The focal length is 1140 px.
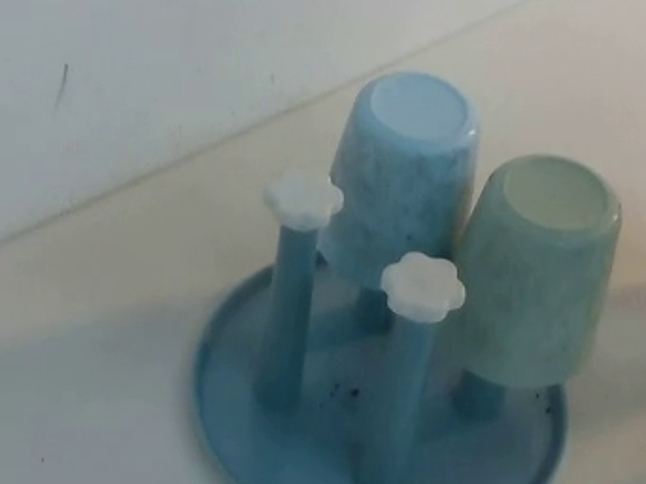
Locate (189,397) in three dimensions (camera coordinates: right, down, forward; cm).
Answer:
(-6.7, 7.9, 57.3)

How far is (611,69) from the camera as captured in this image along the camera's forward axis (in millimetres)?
819

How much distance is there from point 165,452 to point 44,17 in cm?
22.0

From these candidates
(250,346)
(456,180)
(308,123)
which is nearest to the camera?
(456,180)

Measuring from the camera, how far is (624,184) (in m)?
0.740

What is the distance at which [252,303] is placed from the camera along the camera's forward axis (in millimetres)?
619

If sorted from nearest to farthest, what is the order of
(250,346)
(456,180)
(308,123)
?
(456,180), (250,346), (308,123)

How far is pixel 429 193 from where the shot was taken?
0.495 meters

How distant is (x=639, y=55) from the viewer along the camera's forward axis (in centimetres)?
83.4

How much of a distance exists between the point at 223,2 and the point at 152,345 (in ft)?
0.637

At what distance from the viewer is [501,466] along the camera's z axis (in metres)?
0.572

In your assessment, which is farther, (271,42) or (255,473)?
(271,42)

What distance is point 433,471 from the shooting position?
0.561 m

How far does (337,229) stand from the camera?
52.1cm

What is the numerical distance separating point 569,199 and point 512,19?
412mm

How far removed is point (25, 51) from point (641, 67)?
0.453m

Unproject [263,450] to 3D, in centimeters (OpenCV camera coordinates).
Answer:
(-2.9, 10.2, 55.5)

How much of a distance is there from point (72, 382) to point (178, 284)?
3.39 inches

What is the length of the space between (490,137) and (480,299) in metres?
0.289

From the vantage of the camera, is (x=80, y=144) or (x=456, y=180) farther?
(x=80, y=144)

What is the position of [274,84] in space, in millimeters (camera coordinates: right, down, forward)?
(-30, -99, 720)

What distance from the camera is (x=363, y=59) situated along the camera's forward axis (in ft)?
2.521

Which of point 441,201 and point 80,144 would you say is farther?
point 80,144
